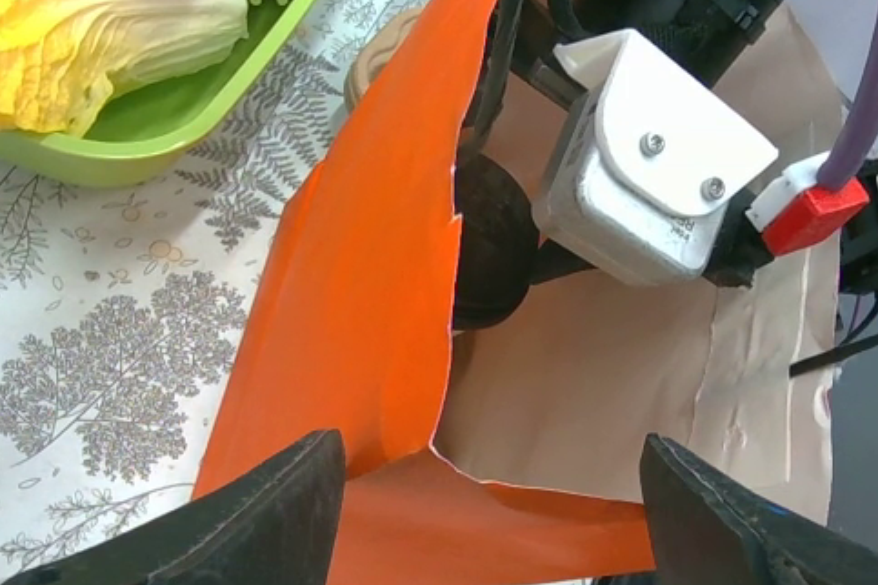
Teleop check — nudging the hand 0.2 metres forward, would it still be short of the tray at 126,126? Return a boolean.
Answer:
True
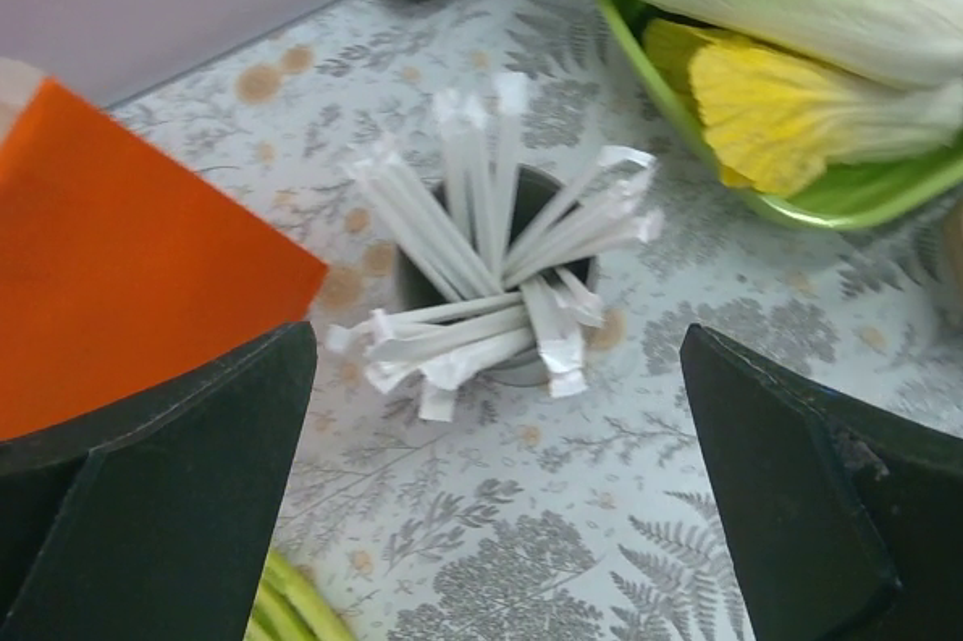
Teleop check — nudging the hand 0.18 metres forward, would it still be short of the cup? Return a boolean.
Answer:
False
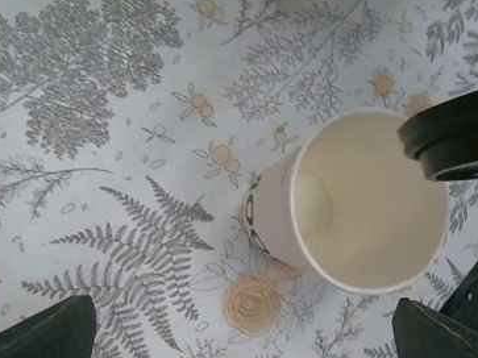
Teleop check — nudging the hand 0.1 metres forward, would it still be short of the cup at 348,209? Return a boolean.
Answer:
True
